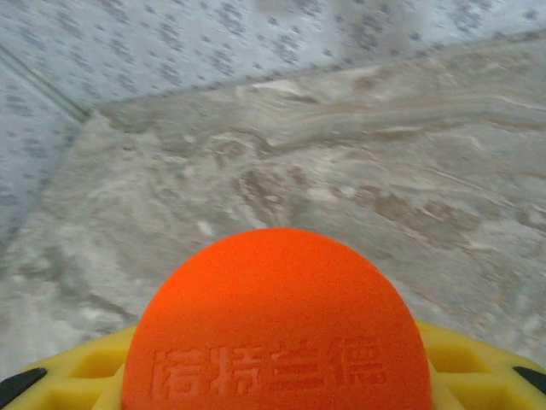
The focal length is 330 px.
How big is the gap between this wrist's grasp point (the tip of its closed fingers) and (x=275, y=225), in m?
0.296

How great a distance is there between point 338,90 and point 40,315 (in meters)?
0.536

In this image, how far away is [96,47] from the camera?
0.582 metres

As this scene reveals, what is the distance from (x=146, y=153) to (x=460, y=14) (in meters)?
0.490

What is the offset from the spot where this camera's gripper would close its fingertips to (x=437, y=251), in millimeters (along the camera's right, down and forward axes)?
(147, 7, 208)

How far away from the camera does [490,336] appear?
25.6cm

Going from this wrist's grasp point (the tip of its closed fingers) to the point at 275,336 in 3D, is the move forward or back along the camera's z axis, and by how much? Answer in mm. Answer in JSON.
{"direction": "back", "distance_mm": 36}

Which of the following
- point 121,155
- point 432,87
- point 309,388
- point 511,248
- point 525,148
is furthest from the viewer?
point 121,155

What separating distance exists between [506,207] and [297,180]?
0.213 metres

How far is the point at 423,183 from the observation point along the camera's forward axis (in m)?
0.337

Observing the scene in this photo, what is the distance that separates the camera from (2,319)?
0.519 m

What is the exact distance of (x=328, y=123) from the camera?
428mm

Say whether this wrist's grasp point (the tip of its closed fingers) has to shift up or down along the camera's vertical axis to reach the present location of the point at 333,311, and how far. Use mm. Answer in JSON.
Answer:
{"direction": "up", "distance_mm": 17}

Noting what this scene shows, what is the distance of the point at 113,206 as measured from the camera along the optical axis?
0.538m

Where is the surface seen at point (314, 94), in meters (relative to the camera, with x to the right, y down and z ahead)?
(0.056, -0.155, 0.465)

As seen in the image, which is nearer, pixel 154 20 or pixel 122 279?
pixel 122 279

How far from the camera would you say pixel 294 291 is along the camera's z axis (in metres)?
0.062

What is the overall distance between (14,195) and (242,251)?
0.802 meters

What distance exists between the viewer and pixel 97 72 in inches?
25.37

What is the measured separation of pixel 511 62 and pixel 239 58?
1.184ft

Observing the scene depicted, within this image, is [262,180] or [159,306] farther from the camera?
[262,180]

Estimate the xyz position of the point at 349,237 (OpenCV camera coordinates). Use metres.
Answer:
(0.077, 0.033, 0.344)

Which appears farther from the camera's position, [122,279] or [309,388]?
[122,279]

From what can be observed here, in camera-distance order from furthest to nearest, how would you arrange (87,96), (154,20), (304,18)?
1. (87,96)
2. (154,20)
3. (304,18)

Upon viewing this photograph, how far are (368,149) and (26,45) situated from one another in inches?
26.36

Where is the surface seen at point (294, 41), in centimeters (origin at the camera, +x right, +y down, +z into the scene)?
(2.9, -23.2, 46.9)

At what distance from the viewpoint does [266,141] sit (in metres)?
0.460
